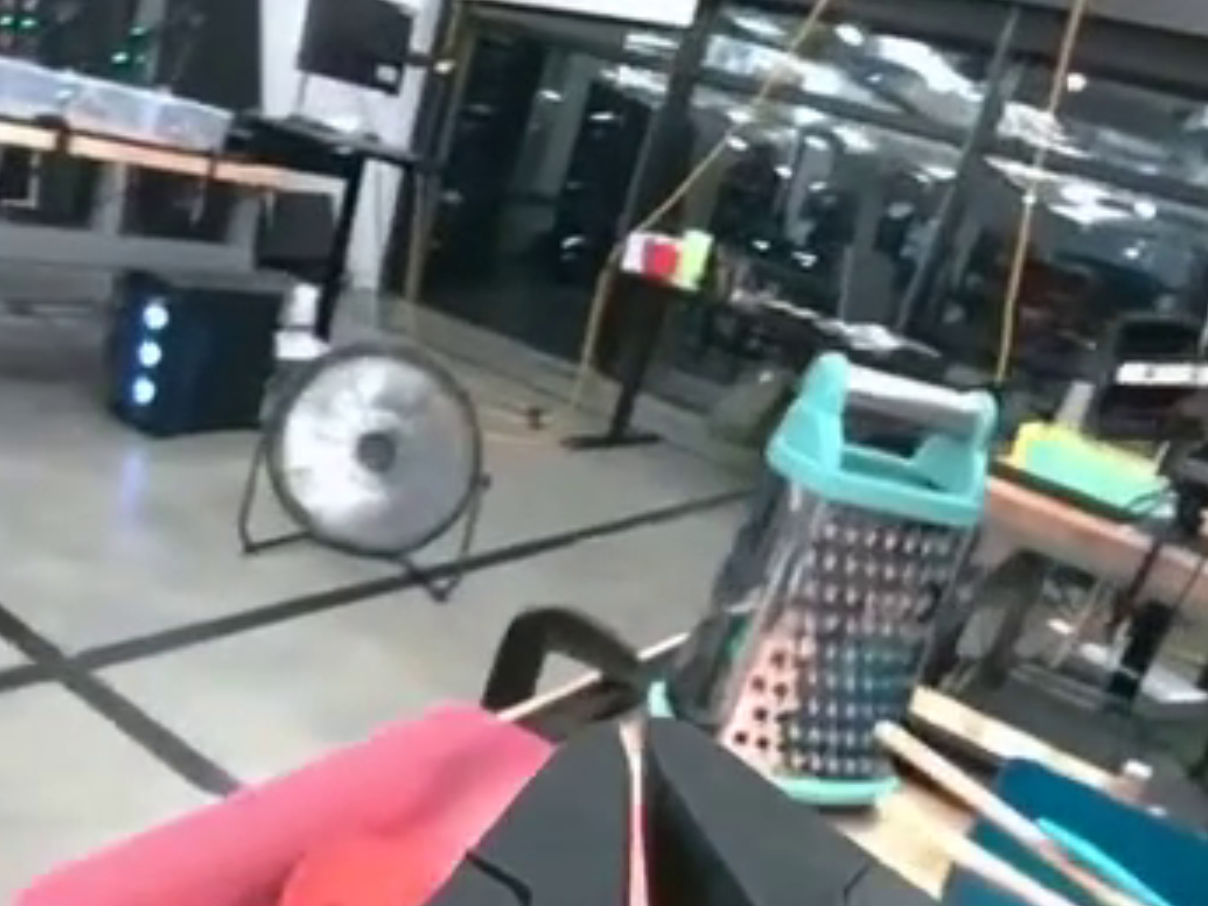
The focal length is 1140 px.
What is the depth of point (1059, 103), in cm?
432.9
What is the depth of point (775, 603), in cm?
63.9
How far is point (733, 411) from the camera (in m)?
5.066
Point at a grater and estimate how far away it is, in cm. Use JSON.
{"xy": [835, 582], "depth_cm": 64.2}
